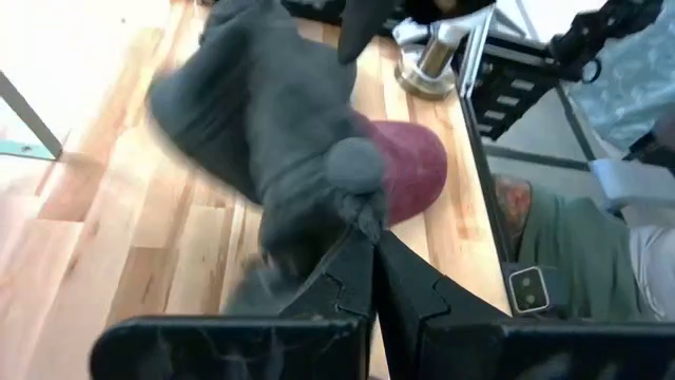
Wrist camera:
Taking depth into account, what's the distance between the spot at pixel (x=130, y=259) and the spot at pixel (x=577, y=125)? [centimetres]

248.4 cm.

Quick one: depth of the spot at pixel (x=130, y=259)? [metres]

0.315 m.

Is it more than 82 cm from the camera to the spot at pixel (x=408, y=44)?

No.

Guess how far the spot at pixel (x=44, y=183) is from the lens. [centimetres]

32.8 cm.

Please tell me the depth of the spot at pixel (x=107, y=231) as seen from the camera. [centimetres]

32.2 cm.

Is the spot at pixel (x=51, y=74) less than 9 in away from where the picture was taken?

No.

